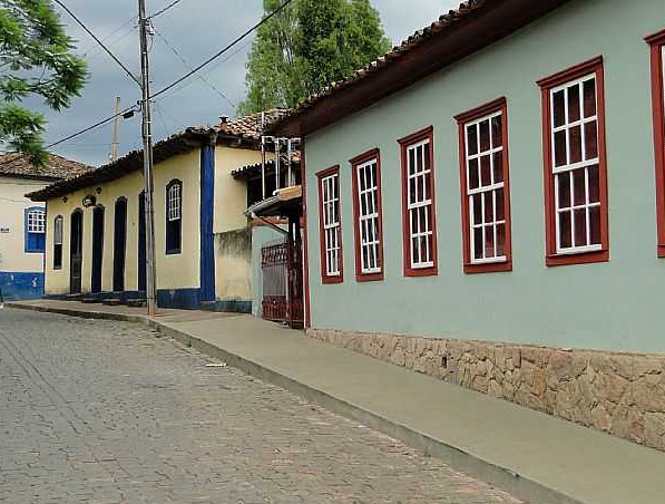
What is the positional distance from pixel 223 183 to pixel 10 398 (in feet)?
43.4

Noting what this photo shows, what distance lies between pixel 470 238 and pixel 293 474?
4.40m

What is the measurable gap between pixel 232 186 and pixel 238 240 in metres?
1.84

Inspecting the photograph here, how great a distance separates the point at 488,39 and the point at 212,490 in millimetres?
5851

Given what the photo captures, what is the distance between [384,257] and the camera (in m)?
13.0

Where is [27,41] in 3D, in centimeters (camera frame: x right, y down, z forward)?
(-662, -456, 2101)

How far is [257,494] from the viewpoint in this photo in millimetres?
6468

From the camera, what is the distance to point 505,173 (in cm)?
985

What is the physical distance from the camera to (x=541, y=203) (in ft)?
30.4

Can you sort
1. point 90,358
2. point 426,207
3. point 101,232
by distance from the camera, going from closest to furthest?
point 426,207 < point 90,358 < point 101,232

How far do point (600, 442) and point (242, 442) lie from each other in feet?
9.65

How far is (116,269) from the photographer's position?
28.2 m

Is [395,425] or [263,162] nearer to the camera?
[395,425]

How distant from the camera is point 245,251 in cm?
2173

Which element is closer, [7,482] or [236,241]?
[7,482]

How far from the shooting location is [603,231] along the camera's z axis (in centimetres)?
826

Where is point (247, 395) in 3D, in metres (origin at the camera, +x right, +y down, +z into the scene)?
(-0.96, 1.61, 11.01)

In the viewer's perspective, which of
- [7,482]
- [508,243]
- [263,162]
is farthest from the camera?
[263,162]

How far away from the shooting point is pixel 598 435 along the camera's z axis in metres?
7.99

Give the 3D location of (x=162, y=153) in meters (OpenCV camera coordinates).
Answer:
(-4.33, -2.50, 24.63)

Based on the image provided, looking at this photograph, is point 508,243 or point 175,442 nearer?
point 175,442

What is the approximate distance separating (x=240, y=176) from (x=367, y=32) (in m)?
16.4

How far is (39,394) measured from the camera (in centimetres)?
1060
